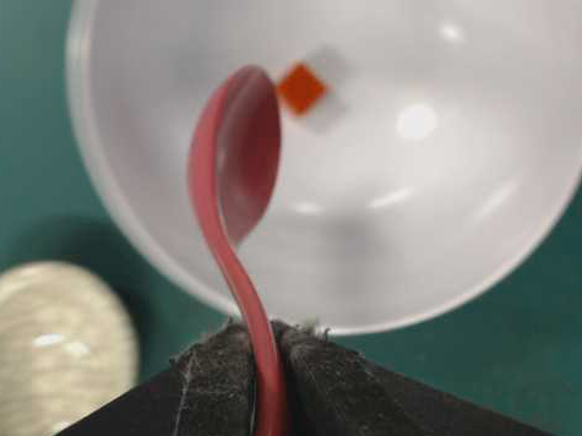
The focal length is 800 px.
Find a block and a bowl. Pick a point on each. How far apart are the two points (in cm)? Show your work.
Block: pixel (302, 87), depth ≈ 27.6 cm
Bowl: pixel (453, 219), depth ≈ 26.3 cm
Offset across the image ≈ 6.8 cm
Depth offset = 27.6 − 26.3 = 1.3 cm
Total distance = √(offset across the image² + depth offset²) = √(6.8² + 1.3²) = 6.9 cm
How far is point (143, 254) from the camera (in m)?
0.31
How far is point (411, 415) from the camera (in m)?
0.09
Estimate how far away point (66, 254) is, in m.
0.31
